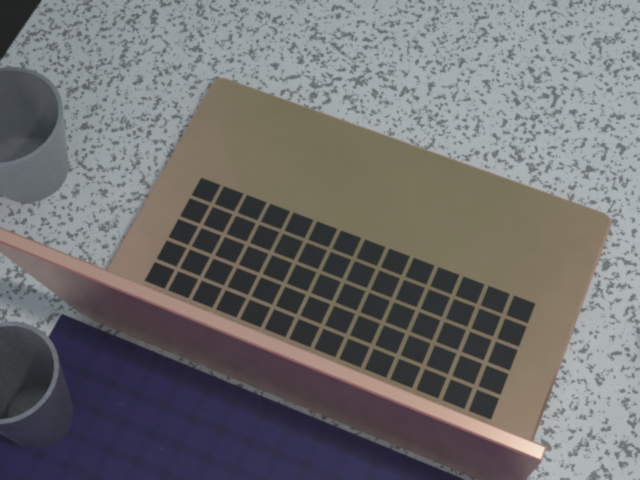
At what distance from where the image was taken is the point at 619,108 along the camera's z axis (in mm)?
888

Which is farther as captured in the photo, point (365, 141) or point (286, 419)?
point (365, 141)

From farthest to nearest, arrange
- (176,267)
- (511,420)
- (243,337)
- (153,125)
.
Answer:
(153,125) > (176,267) > (511,420) > (243,337)

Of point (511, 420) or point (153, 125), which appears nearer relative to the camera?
point (511, 420)

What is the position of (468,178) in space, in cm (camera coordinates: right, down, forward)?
(11.1, -4.6, 84.9)

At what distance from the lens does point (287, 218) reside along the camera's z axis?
0.838m

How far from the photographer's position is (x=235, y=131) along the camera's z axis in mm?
873

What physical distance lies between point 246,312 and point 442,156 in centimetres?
19.2

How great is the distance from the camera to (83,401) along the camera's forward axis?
2.594 feet

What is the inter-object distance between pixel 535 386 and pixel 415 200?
0.164 metres

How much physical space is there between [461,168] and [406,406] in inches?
12.59

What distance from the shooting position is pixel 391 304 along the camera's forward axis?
31.70 inches

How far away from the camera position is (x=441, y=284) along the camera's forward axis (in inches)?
31.90

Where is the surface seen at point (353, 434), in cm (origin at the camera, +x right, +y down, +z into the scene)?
(2.3, 13.3, 77.6)

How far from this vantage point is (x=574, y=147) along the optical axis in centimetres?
87.3

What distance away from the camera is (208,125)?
876 millimetres

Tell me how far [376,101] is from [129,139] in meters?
0.195

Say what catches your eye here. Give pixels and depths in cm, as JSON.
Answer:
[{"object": "laptop", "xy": [349, 278], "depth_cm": 81.4}]
